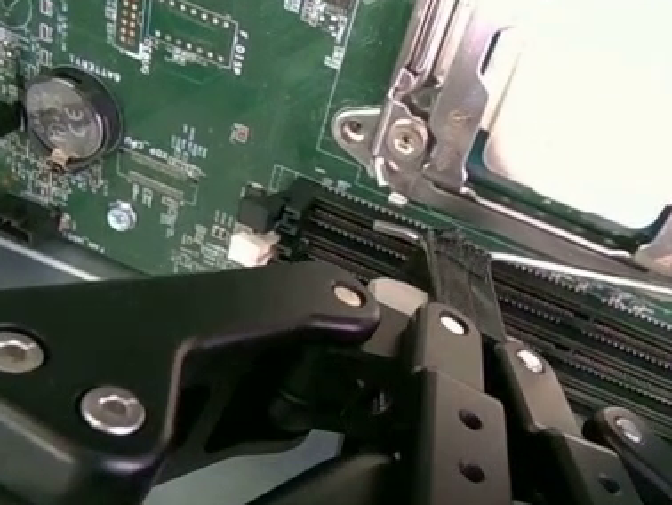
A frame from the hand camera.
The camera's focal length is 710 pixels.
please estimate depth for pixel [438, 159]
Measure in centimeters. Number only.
14.9

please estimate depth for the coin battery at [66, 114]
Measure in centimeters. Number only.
17.3

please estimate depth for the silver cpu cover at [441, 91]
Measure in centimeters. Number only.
14.2

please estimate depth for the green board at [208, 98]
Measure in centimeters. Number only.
16.7

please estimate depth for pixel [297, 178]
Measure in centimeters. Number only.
16.7

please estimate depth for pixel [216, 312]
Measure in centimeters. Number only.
9.9

